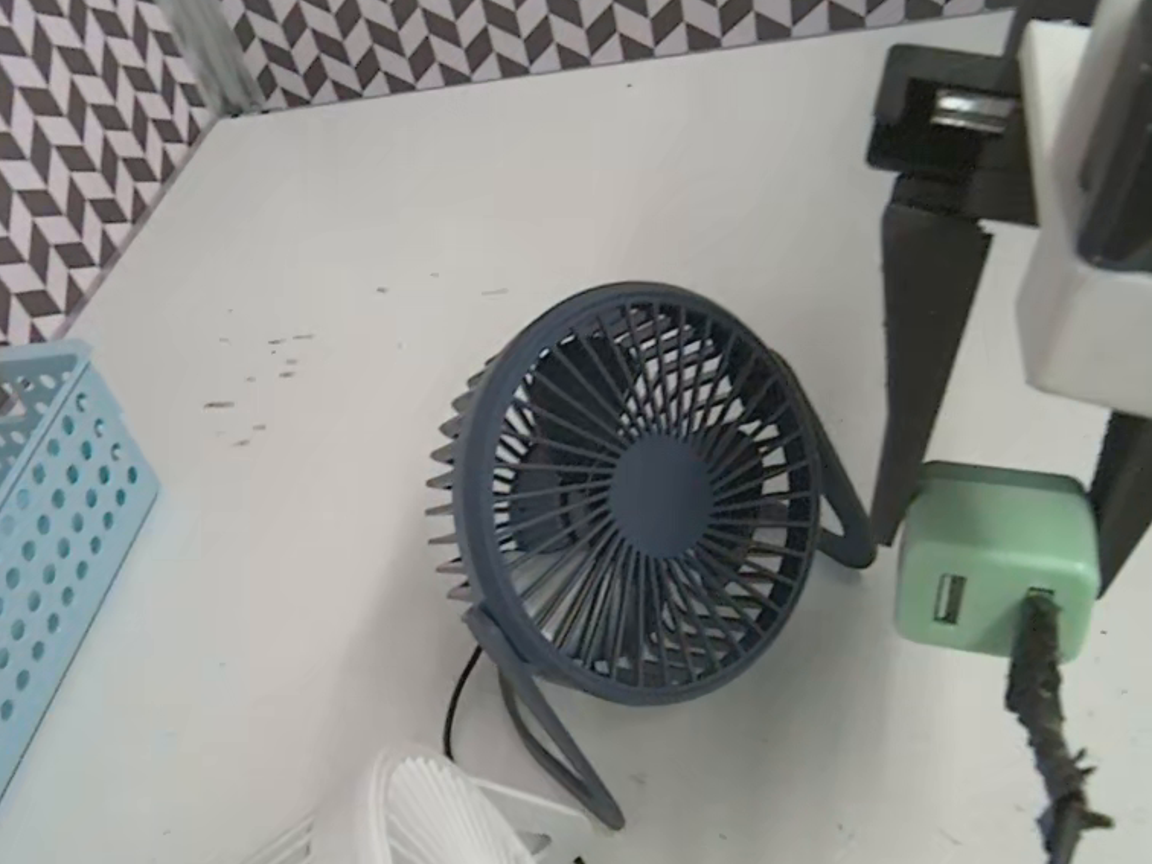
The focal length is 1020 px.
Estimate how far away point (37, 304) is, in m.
0.701
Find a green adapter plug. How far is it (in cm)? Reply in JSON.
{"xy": [1000, 526], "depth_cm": 22.8}
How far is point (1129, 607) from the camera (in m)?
0.343
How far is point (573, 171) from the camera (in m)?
0.605
